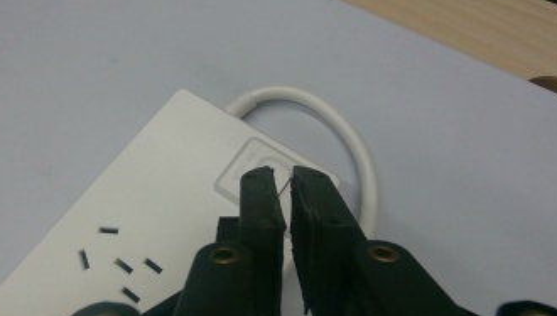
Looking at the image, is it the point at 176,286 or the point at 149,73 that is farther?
the point at 149,73

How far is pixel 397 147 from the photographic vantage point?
18.7cm

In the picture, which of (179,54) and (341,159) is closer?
(341,159)

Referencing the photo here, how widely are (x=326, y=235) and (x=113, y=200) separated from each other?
0.104m

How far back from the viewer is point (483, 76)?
0.682 ft

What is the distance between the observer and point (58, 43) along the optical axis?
0.212 m

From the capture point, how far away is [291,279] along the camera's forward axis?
0.499ft

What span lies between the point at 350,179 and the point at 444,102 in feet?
0.226

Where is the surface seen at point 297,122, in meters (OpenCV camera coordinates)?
(0.010, -0.018, 0.192)

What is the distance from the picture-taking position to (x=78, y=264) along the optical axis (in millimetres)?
131

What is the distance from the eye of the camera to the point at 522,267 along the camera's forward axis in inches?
6.41

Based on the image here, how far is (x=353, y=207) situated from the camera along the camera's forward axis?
172 mm

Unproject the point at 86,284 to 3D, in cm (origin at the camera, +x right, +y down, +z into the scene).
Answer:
(-7.1, 4.7, 12.8)

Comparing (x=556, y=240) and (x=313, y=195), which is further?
(x=556, y=240)

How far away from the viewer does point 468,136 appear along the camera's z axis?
0.628 ft

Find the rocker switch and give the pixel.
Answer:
(264, 161)

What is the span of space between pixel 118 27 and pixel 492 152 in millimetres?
217

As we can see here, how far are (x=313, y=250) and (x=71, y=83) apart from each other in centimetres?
18.5
